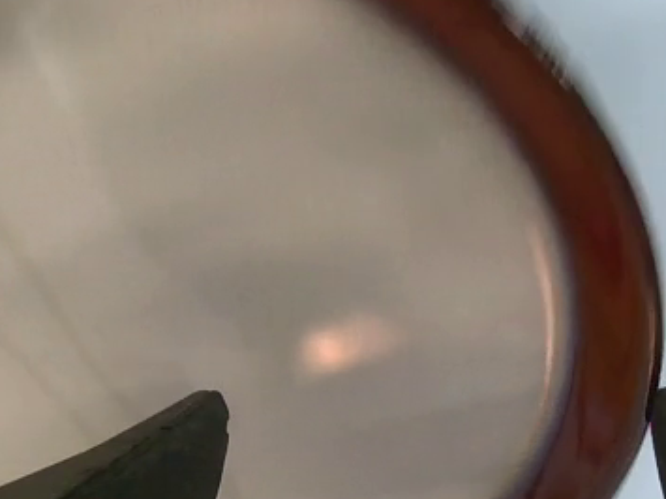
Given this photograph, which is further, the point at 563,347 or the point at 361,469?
the point at 361,469

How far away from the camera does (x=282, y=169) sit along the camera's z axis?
139 mm

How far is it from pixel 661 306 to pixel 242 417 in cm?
9.7

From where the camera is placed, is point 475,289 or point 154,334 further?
point 154,334

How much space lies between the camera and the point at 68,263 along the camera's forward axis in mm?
158

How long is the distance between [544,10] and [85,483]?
103mm

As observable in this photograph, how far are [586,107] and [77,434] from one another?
0.446ft

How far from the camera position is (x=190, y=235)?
149mm

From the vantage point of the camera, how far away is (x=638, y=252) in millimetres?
134

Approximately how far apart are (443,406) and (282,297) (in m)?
0.043

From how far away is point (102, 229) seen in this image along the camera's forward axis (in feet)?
0.498

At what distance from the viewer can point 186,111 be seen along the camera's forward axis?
0.448 ft

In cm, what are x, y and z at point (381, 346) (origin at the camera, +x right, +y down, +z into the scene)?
(1.0, 2.0, 15.3)

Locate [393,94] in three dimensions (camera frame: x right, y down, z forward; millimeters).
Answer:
(11, -27, 129)

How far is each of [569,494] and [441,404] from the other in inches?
1.55

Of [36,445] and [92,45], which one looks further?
[36,445]

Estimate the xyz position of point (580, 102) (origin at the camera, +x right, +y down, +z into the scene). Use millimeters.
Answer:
(44, -27, 128)

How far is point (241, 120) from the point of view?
0.136m

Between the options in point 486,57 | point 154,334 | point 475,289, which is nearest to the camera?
point 486,57

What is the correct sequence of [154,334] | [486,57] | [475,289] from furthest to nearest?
1. [154,334]
2. [475,289]
3. [486,57]

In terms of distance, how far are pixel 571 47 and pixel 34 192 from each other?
0.104 meters

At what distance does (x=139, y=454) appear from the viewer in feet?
0.365

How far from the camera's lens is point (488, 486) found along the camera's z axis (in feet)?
0.547
